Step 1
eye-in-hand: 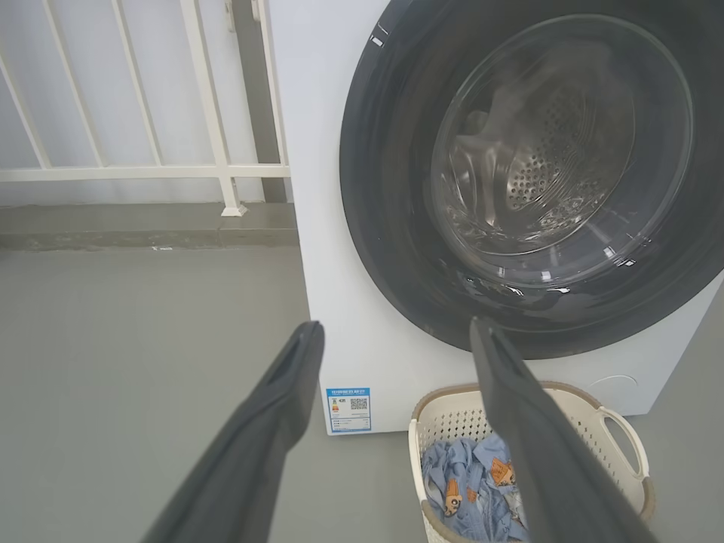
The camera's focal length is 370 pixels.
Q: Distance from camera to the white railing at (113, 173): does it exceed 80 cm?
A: yes
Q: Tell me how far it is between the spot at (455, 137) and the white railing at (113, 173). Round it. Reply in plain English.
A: Roughly 113 cm in a straight line.
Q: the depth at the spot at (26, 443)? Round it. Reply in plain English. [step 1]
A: Roughly 65 cm.
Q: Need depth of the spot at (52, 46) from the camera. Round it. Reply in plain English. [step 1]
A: About 98 cm from the camera.
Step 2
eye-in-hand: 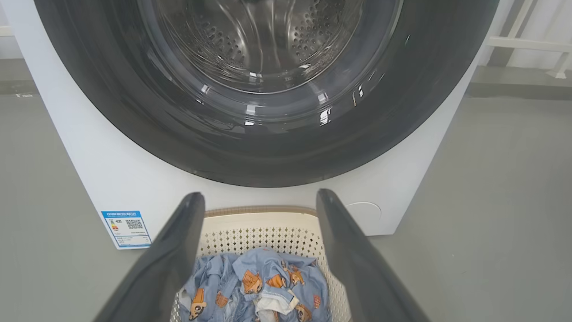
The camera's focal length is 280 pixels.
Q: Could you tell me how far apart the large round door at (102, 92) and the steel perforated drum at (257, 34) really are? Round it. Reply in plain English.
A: Straight line: 20 cm.
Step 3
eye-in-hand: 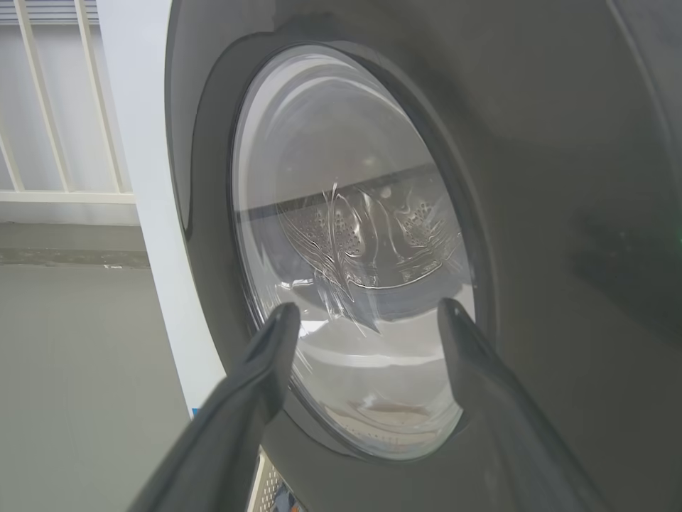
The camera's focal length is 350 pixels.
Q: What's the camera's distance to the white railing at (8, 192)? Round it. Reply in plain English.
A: 121 cm from the camera.
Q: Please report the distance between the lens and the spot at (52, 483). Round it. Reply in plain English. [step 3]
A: Its depth is about 59 cm.
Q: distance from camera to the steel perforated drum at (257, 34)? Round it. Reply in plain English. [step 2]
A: Looks like 37 cm.
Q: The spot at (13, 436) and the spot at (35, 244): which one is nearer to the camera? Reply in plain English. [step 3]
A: Pretty sure it's the spot at (13, 436).
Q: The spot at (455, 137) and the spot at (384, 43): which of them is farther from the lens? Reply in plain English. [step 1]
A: The spot at (455, 137).
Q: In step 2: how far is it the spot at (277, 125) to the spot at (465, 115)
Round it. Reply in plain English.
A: The distance is about 103 cm.
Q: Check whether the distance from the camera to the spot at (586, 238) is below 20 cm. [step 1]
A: no
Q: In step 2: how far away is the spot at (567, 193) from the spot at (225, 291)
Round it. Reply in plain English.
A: About 95 cm, straight-line.
